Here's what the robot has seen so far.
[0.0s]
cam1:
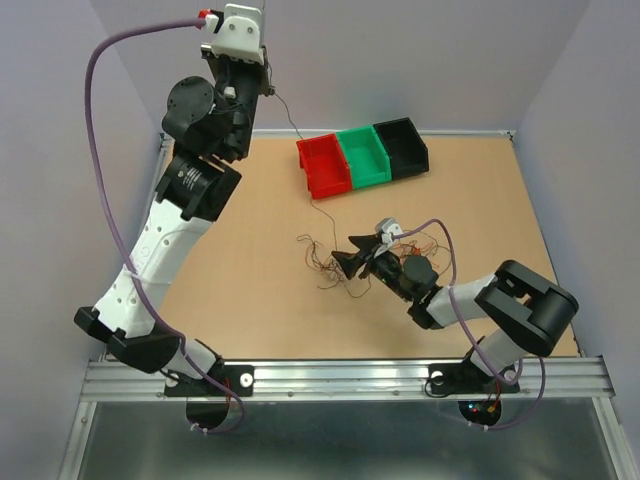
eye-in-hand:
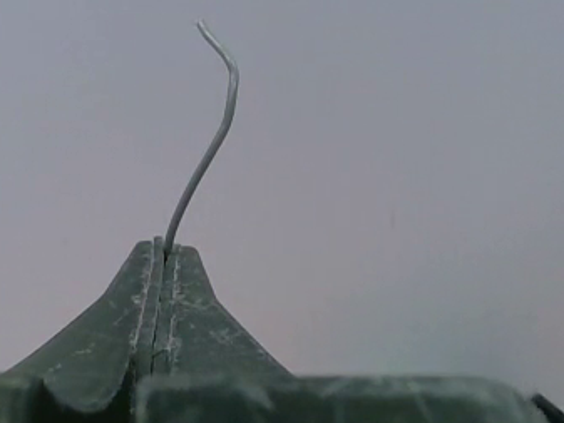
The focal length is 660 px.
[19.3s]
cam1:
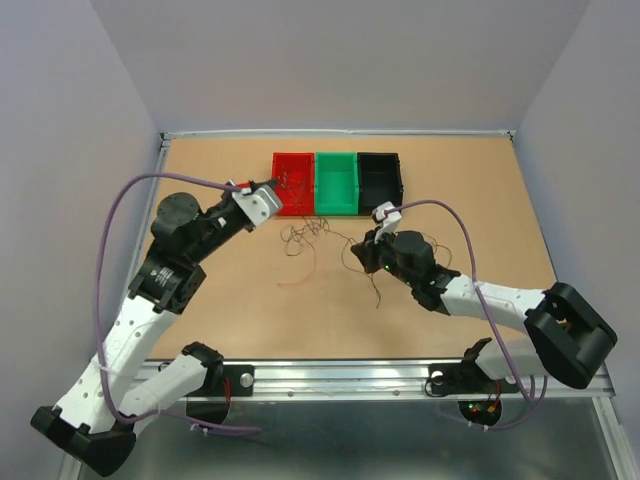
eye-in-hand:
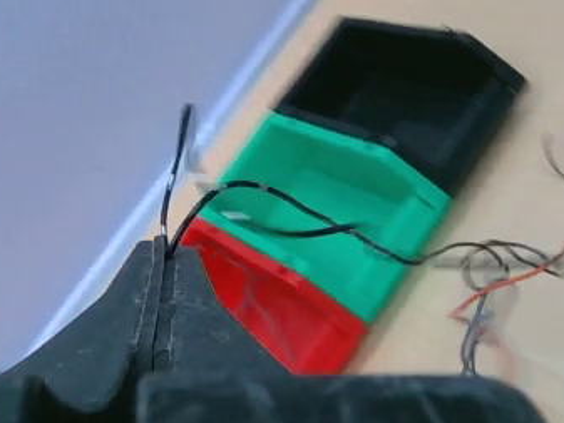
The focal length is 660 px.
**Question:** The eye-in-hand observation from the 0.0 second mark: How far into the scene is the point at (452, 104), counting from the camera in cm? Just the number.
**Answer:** 60.4

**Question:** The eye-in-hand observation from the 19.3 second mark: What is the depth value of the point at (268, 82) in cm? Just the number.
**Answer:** 77.8

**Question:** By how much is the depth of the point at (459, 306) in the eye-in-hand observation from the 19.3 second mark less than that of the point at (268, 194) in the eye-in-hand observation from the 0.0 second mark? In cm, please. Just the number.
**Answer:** 9.3

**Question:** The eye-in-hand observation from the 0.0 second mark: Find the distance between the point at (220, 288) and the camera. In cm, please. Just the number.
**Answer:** 65.9

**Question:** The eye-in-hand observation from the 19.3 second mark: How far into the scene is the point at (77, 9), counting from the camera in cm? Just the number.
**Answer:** 63.6

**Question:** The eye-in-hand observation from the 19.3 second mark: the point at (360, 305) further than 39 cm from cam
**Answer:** yep

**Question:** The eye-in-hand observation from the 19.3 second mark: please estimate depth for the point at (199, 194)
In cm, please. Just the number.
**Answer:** 73.3

